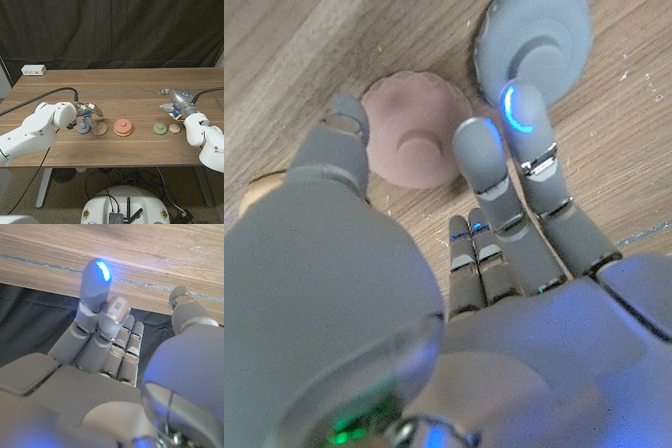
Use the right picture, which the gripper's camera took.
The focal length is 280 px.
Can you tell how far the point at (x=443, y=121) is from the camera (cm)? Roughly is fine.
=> ~16 cm
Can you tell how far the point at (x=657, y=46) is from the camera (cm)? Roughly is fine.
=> ~16 cm
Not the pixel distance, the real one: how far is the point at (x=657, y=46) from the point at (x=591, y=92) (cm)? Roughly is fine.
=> ~4 cm
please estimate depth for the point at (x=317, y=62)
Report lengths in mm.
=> ~149 mm
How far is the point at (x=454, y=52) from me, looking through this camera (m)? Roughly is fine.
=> ~0.15 m
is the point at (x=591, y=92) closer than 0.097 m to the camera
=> Nope
